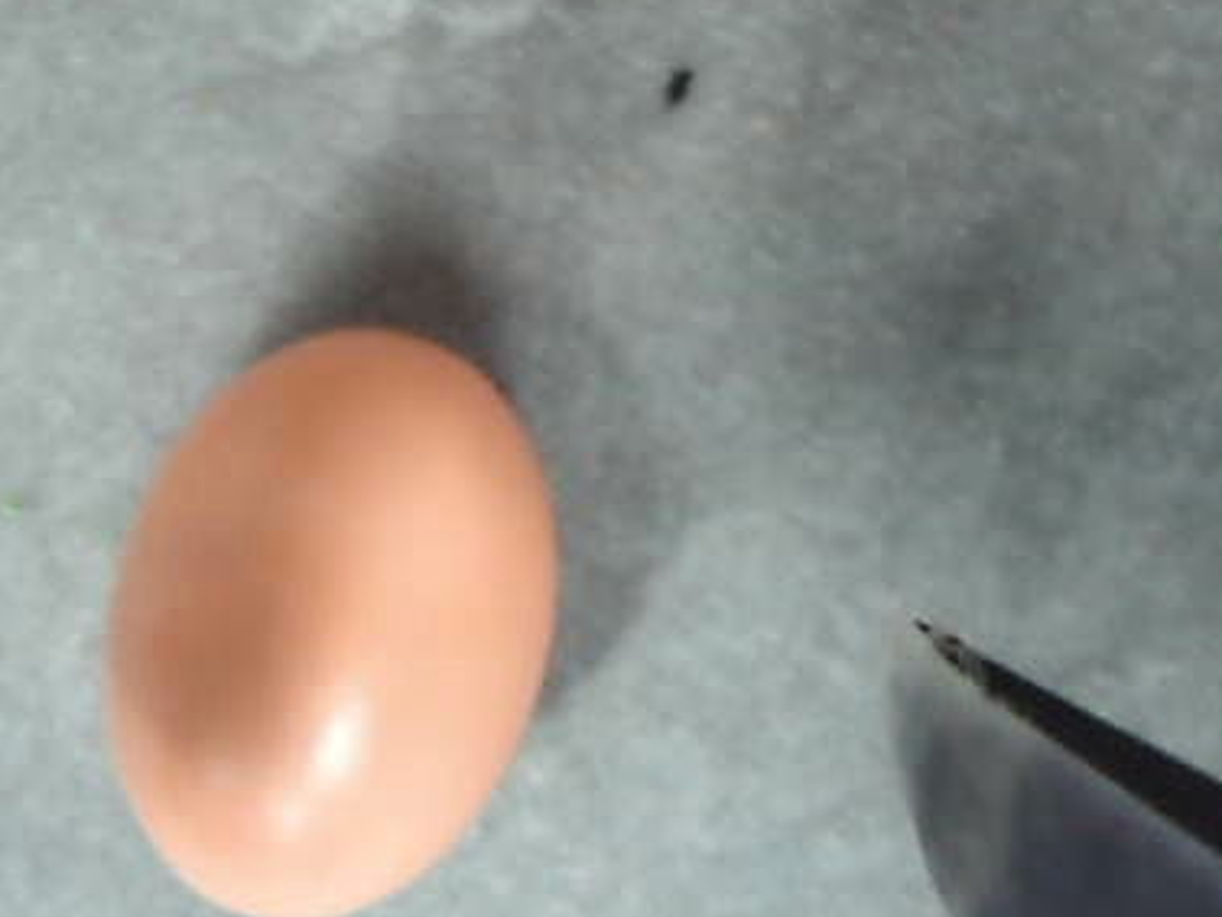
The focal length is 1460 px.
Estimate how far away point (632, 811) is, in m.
0.163
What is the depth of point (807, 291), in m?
0.155
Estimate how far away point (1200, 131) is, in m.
0.147
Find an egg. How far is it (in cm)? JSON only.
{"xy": [339, 567], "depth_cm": 12.9}
